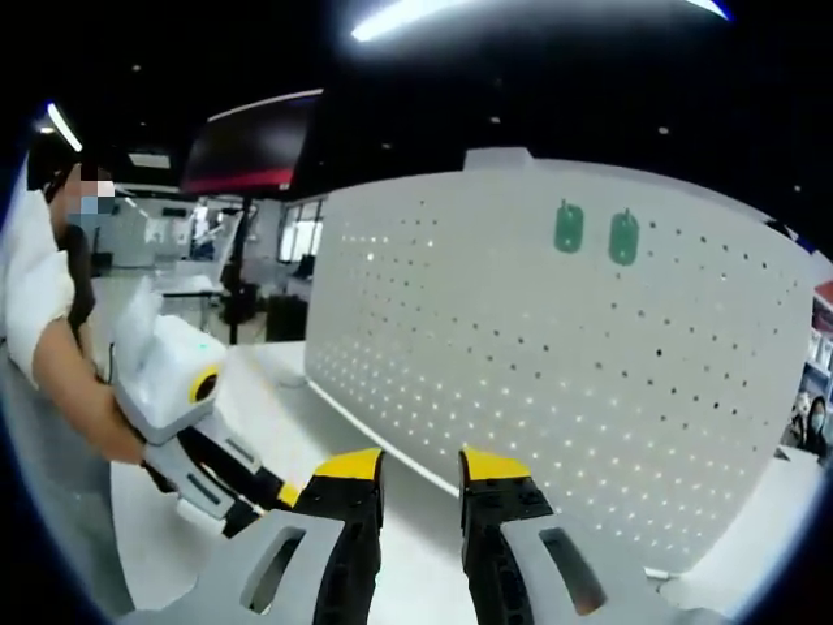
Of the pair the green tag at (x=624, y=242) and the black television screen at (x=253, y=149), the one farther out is the black television screen.
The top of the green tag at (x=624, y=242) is 334 mm above the table.
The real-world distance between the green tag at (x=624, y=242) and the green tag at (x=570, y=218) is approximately 54 mm.
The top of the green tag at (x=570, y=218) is 332 mm above the table.
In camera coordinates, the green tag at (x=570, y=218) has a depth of 207 mm.
